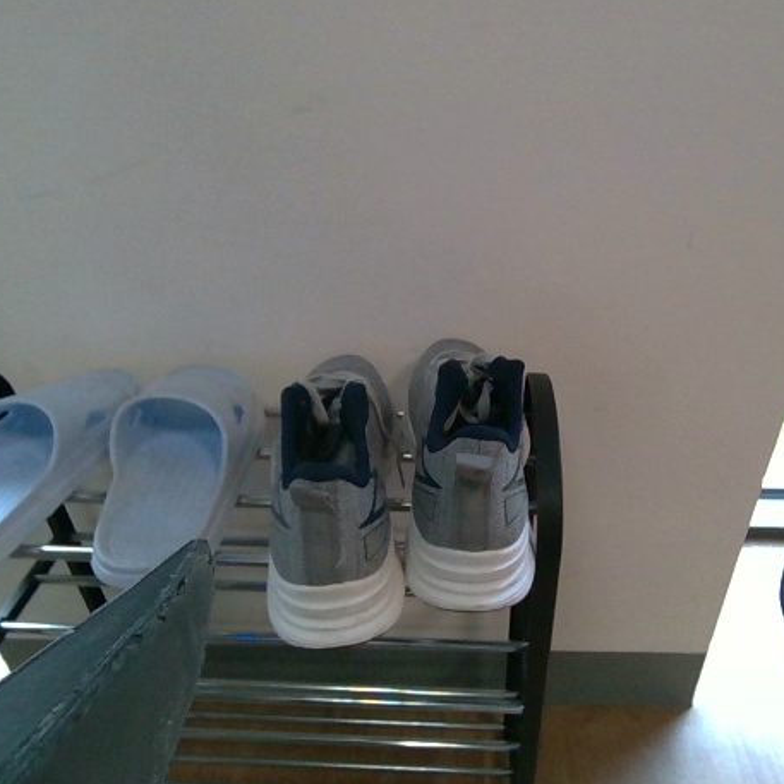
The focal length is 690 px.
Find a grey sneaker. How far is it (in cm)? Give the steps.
Pixel: (333, 573)
Endpoints: (273, 501), (386, 501)
Span in the image = 386 - 273 = 113 px
Physical span ≈ 7.0 cm
Distance = focal length × physical span / span in the image = 690 × 7.0 / 113 = 42.7 cm
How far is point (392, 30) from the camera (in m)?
0.471
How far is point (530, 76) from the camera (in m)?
0.485
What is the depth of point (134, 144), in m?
0.521
